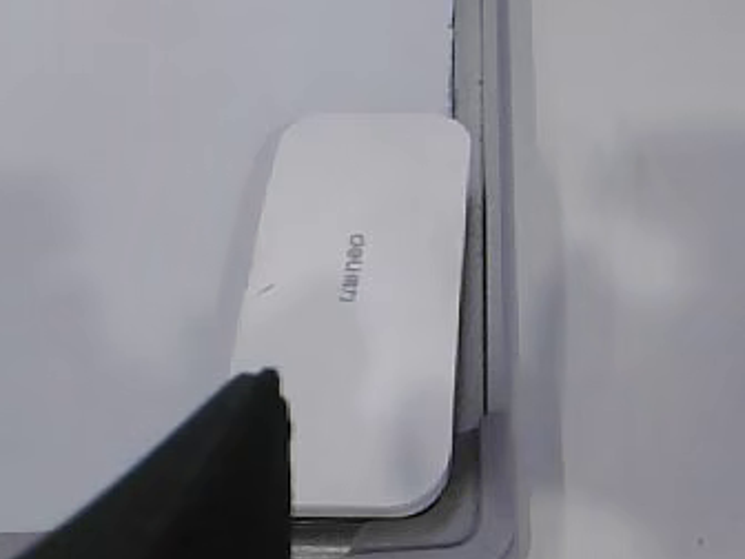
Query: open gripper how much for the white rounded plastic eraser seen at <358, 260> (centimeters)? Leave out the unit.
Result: 6.2
